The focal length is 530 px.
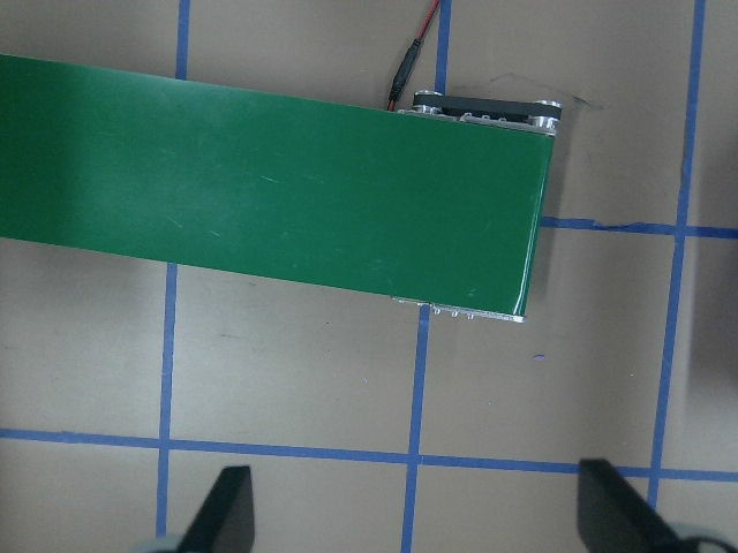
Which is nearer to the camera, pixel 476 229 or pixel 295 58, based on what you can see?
pixel 476 229

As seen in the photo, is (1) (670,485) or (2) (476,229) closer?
(2) (476,229)

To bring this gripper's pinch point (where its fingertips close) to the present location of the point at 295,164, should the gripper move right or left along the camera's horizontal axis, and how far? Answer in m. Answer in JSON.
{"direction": "left", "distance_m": 0.077}

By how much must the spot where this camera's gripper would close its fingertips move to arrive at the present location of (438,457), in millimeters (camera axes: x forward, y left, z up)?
(367, -51, -123)

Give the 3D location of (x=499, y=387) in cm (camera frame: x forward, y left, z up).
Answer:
(52.2, -12.1, -11.2)

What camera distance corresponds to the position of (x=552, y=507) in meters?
0.531

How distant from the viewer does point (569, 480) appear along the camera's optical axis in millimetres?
529

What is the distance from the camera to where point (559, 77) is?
1.646ft

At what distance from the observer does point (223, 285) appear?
20.24 inches

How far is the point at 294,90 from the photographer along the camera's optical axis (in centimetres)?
50.2

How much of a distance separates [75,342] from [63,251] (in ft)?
0.292

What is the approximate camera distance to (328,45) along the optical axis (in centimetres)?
49.9

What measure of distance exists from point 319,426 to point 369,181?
0.811ft

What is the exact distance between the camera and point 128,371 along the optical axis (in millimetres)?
520

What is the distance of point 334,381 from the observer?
521 mm

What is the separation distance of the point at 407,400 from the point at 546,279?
17.9cm

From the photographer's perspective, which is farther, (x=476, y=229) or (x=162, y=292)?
(x=162, y=292)

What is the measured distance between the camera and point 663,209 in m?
0.511

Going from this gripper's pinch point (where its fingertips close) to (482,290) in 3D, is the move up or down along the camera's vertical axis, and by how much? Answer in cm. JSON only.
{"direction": "up", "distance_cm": 4.5}

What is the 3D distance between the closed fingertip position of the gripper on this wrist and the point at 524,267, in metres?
0.312

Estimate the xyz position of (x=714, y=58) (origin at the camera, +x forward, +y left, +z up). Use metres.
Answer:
(0.500, -0.320, 0.203)

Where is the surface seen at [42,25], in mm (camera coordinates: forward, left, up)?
(496, 313, 232)

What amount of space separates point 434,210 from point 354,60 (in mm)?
173

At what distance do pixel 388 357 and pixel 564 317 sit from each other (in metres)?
0.176

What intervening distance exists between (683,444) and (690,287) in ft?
0.513
